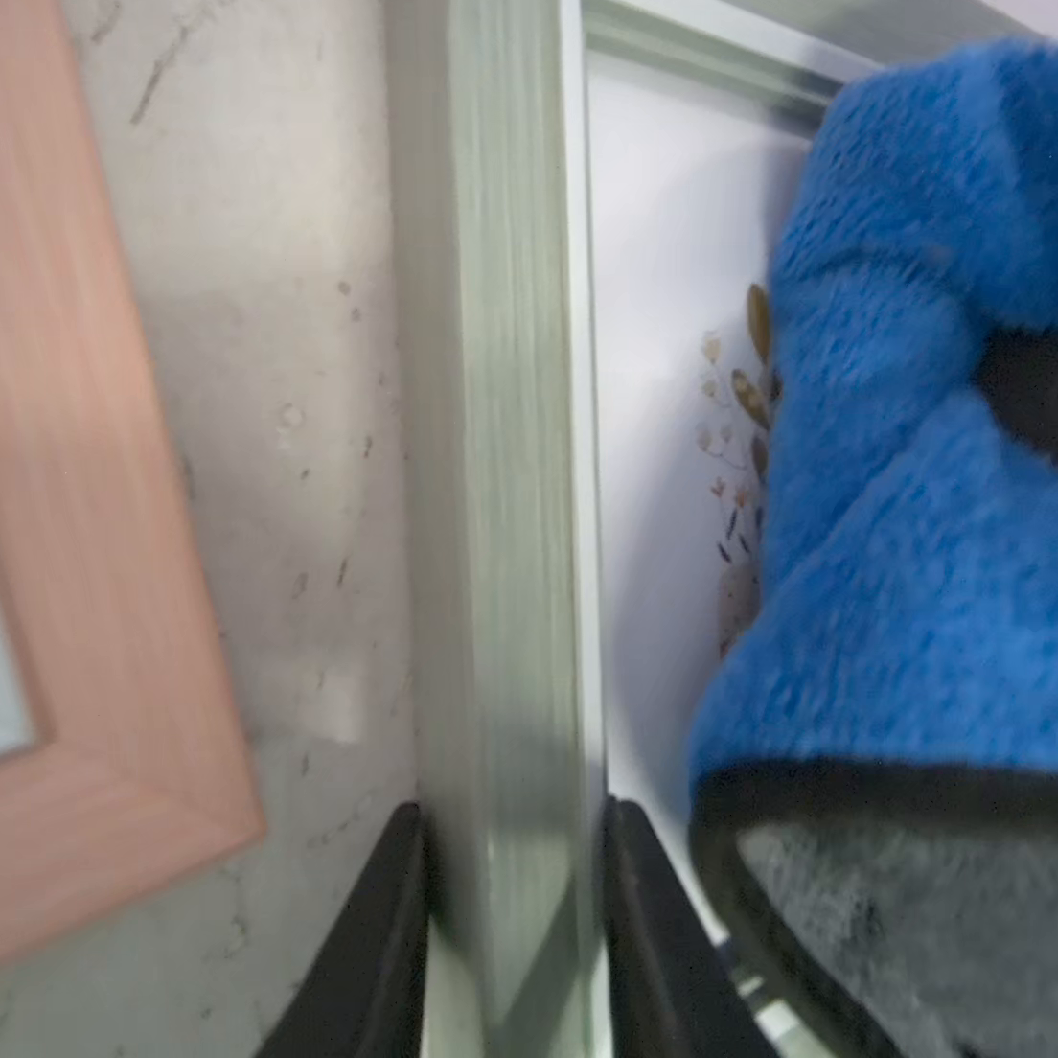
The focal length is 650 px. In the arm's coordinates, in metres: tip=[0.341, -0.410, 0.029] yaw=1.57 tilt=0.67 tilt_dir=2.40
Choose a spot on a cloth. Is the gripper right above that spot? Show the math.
Cloth: at (1010, 555)
Spot straight below the gripper: (528, 837)
Gap right in the image: about 0.050 m
Gap up in the image: about 0.040 m
Image right, in the arm's axes = (cos(yaw), sin(yaw)) = (cos(1.57), sin(1.57)) = (0.001, 1.000)
Image up, in the arm's axes = (-sin(yaw), cos(yaw)) = (-1.000, 0.001)
Move = gap right * image right + gap up * image up = 0.050 * (0.001, 1.000) + 0.040 * (-1.000, 0.001) = (-0.040, 0.050) m
Goal = tip + move = (0.341, -0.410) + (-0.040, 0.050) = (0.301, -0.360) m
Length of the move = sqrt((-0.040)^2 + 0.050^2) = 0.064 m
Lined up (within 0.02 m)? 0.064 >= 0.02, so no
